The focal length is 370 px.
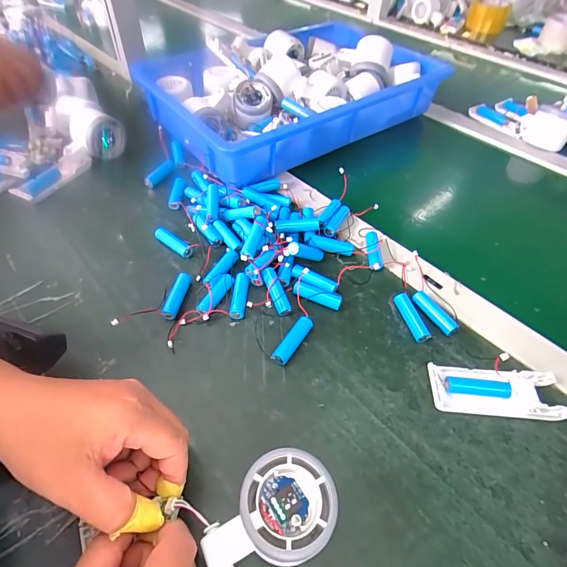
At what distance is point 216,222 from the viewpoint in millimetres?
424

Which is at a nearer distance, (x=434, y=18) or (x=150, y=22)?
(x=434, y=18)

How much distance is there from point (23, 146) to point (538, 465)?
0.671 metres

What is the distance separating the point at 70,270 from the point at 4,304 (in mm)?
67

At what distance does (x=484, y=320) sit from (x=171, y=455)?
0.310 m

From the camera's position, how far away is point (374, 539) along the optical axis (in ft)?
0.834

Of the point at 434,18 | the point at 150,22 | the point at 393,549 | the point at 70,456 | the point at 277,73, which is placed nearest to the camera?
the point at 70,456

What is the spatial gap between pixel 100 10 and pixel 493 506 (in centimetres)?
115.5

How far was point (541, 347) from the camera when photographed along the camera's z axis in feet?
1.130

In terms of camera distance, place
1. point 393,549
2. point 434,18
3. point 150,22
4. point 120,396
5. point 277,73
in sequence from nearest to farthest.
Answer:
point 120,396
point 393,549
point 277,73
point 434,18
point 150,22

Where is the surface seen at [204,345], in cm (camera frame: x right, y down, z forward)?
(-7.5, 5.8, 34.3)

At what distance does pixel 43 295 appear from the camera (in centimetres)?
37.1

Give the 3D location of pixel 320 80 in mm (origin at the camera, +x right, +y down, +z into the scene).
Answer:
(54, -304, 548)

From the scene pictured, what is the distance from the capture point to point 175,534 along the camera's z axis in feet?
0.707

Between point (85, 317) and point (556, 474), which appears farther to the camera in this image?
point (85, 317)

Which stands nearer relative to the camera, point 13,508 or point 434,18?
point 13,508

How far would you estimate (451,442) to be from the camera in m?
0.298

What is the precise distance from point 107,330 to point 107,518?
0.579 ft

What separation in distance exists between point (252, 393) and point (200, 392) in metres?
0.045

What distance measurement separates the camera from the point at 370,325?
0.365 metres

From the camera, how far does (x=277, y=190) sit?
47.0 cm

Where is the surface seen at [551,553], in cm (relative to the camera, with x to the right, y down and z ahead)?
(18.0, 18.2, 25.5)

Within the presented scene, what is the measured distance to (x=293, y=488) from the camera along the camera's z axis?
230mm
